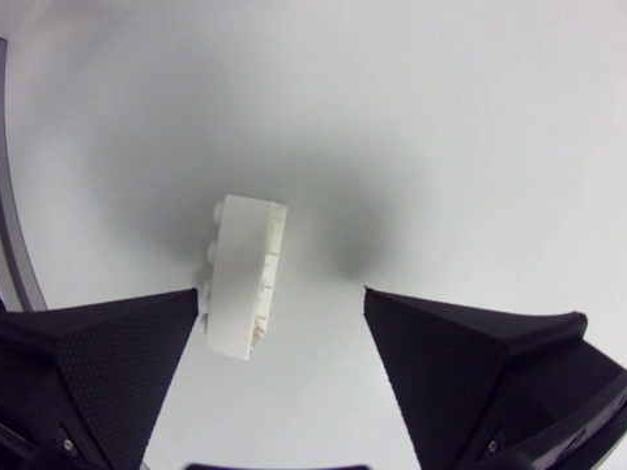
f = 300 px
Would you say the white brick at [246, 276] is behind pixel [417, 213], depth-wise, from the camera's view? Return a boolean.
false
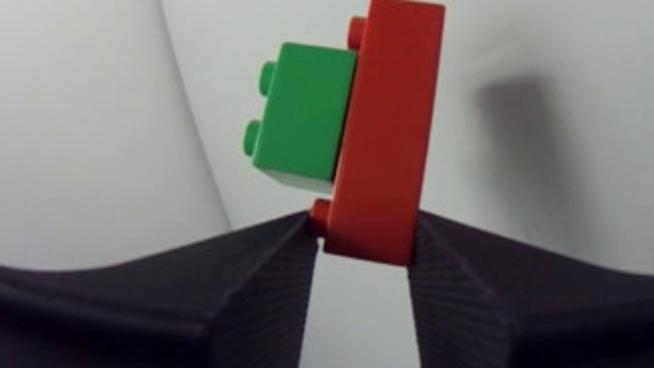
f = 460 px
Would you say pixel [324, 161] is behind pixel [5, 190], depth-wise, from the camera's view? Return a boolean.
false
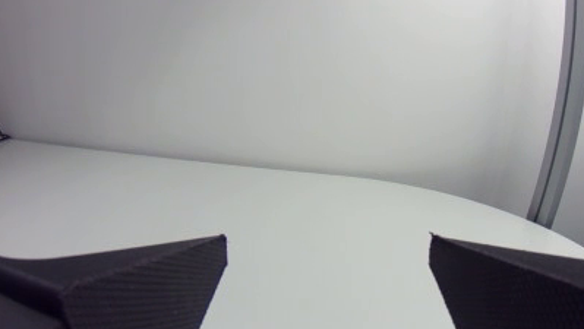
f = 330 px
Would you say pixel [463, 184] is behind pixel [477, 290], depth-wise, from the camera's view? Return a boolean.
true
